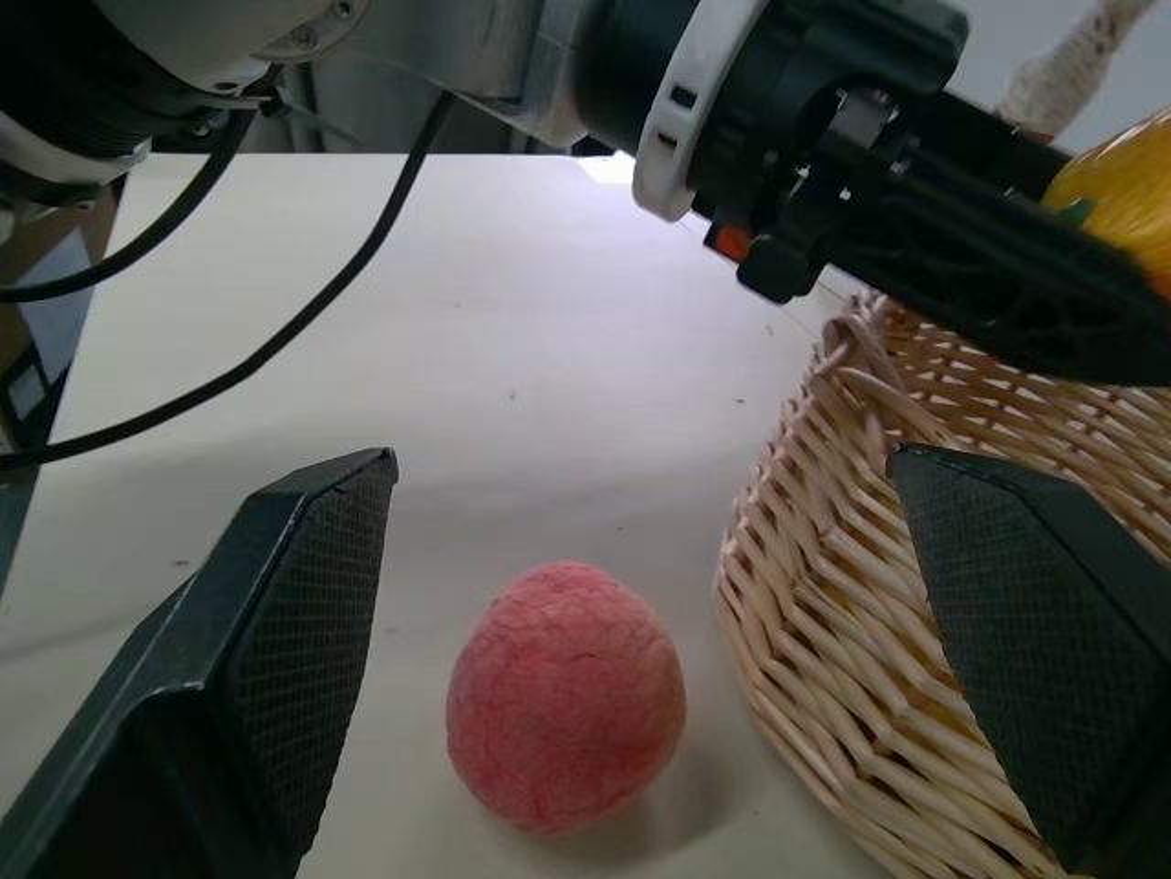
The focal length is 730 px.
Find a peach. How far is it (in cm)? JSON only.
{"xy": [564, 696], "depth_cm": 16.1}
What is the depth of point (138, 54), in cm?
15.3
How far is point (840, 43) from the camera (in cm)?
12.8
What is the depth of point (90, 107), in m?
0.163
